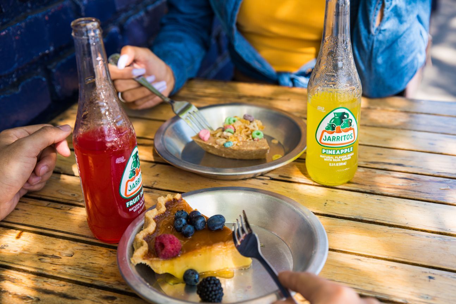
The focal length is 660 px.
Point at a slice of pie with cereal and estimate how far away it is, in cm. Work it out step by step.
Pixel: (235, 139)
Opposite edges: (193, 139), (265, 138)
Size in the image = √((265 − 193)² + (139 − 138)²) = 72 px
True size ≈ 8.7 cm
Depth = focal length × true size / size in the image = 660 × 8.7 / 72 = 79.7 cm
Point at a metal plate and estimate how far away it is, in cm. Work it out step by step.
Pixel: (227, 167)
Opposite edges: (155, 148), (304, 136)
Size in the image = √((304 − 155)² + (148 − 136)²) = 149 px
True size ≈ 18.6 cm
Depth = focal length × true size / size in the image = 660 × 18.6 / 149 = 82.4 cm
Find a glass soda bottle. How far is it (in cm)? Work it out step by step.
Pixel: (104, 142)
Opposite edges: (85, 18), (118, 240)
Size in the image = √((118 − 85)² + (240 − 18)²) = 224 px
True size ≈ 21.2 cm
Depth = focal length × true size / size in the image = 660 × 21.2 / 224 = 62.5 cm
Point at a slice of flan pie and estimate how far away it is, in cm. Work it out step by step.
Pixel: (192, 247)
Opposite edges: (141, 230), (250, 264)
Size in the image = √((250 − 141)² + (264 − 230)²) = 114 px
True size ≈ 10.5 cm
Depth = focal length × true size / size in the image = 660 × 10.5 / 114 = 60.8 cm
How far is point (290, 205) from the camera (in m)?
0.655
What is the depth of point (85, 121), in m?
0.625
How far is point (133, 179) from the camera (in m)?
0.632
